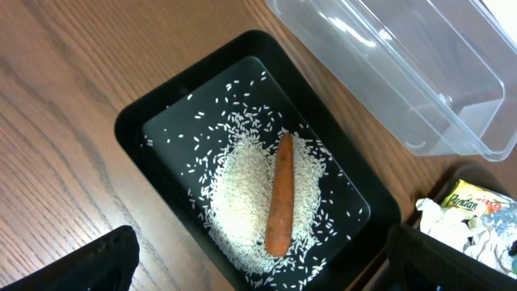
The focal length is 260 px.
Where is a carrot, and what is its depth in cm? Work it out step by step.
Pixel: (279, 229)
Endpoints: (276, 256), (289, 134)
Span in the image = √((289 - 276)² + (256 - 134)²) = 123 px
True span ≈ 12.9 cm
Depth = focal length × true span / span in the image = 260 × 12.9 / 123 = 27.3 cm
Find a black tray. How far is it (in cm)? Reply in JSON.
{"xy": [252, 56], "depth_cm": 30.6}
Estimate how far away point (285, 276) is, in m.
0.29
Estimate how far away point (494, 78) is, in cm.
32.1
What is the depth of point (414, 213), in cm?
33.8
